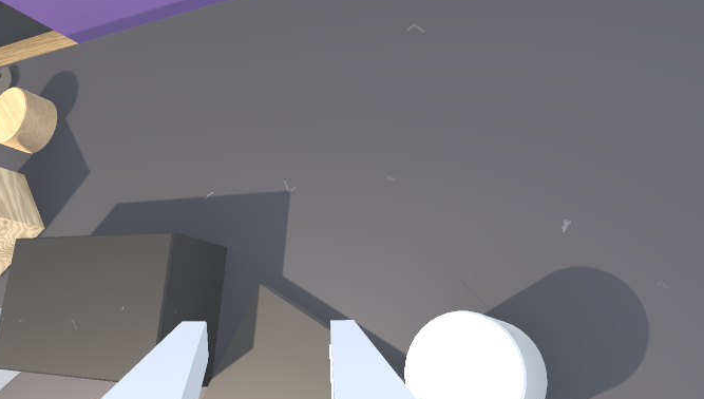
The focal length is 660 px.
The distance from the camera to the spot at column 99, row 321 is 27.4 centimeters.
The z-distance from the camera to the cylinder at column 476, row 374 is 20.4 centimeters.
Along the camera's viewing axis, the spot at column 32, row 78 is 40.4 centimeters out.
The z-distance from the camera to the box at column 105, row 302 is 27.6 centimeters.
